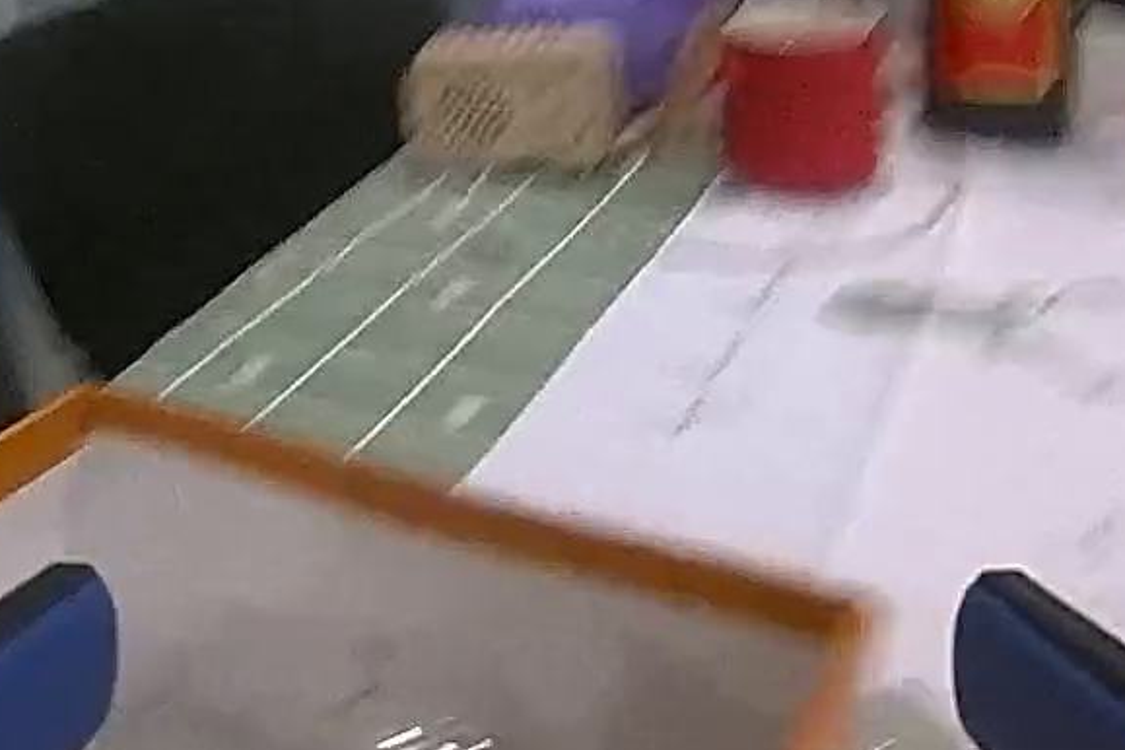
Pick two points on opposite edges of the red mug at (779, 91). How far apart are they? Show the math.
Actual size ≈ 8.2 cm
Opposite edges: (723, 91), (881, 91)
Size in the image = 881 − 723 = 158 px
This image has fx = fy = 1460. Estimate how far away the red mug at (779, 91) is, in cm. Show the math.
Depth = focal length × actual size / size in the image = 1460 × 8.2 / 158 = 75.8 cm
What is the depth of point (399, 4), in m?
0.915
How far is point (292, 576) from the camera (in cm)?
34.5
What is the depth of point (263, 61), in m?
0.809
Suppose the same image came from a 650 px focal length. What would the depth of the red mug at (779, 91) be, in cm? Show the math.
Depth = focal length × actual size / size in the image = 650 × 8.2 / 158 = 33.7 cm
